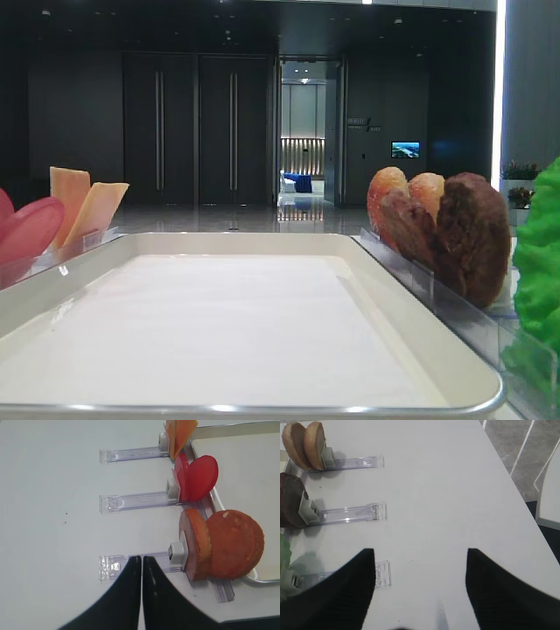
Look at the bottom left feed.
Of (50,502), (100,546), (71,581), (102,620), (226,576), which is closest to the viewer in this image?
(102,620)

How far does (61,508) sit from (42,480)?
0.312 ft

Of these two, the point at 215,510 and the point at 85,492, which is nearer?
the point at 215,510

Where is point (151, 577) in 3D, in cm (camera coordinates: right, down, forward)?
(0.5, 2.6, 9.2)

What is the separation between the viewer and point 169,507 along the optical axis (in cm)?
39.8

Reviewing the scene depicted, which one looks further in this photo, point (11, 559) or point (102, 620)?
point (11, 559)

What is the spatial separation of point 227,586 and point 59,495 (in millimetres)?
338

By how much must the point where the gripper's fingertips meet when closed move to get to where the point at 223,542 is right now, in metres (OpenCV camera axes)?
(0.110, 0.009, 0.167)

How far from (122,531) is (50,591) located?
14.1 cm

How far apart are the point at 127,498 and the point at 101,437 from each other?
208 mm

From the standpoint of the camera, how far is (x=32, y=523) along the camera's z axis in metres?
0.389

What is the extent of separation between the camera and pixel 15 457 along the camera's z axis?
1.651 feet

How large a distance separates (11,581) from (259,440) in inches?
22.33

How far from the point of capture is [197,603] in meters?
0.301

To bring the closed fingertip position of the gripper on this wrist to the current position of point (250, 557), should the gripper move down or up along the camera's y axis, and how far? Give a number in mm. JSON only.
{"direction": "down", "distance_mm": 23}

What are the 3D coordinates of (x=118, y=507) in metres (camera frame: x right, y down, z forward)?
(-0.041, -0.014, 0.402)

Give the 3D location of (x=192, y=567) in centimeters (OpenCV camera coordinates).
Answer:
(6.5, 6.6, 27.3)

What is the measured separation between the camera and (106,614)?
0.213 ft

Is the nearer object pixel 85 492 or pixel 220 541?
pixel 220 541

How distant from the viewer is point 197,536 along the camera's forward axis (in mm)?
250

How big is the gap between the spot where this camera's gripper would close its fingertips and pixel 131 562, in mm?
16

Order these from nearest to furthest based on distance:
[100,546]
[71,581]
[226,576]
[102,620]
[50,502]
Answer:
[102,620]
[226,576]
[71,581]
[100,546]
[50,502]

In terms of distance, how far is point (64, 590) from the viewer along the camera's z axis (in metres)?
0.317

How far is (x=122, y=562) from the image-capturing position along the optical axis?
337 mm

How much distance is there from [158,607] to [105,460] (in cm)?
44.6

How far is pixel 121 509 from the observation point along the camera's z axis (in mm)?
399

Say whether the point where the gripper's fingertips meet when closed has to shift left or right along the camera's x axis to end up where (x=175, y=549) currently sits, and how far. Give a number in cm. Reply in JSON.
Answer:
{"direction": "right", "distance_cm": 4.8}
